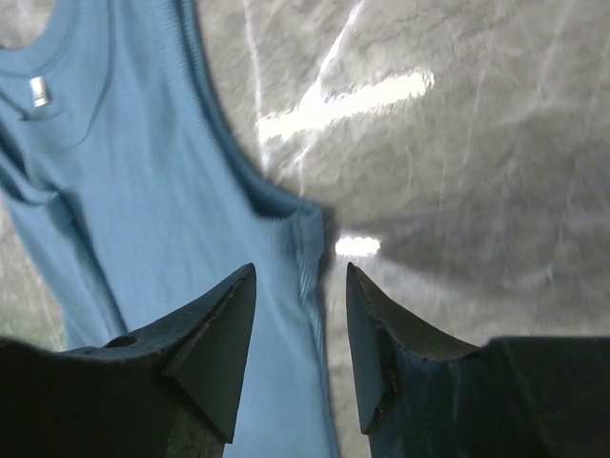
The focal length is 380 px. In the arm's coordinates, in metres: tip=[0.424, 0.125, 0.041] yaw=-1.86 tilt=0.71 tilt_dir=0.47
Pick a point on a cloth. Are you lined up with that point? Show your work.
Cloth: pixel (138, 204)
Spot straight below the gripper: (330, 249)
Error right in the image: about -0.133 m
Error up in the image: about 0.000 m
Image right, in the arm's axes = (cos(yaw), sin(yaw)) = (cos(-1.86), sin(-1.86)) = (-0.285, -0.958)
Image up, in the arm's axes = (-sin(yaw), cos(yaw)) = (0.958, -0.285)
Move = error right * image right + error up * image up = -0.133 * (-0.285, -0.958) + 0.000 * (0.958, -0.285) = (0.038, 0.127) m
Target = tip + move = (0.424, 0.125) + (0.038, 0.127) = (0.462, 0.252) m
Distance to move = sqrt(0.038^2 + 0.127^2) = 0.133 m
Lined up (within 0.02 m)? 0.133 >= 0.02, so no
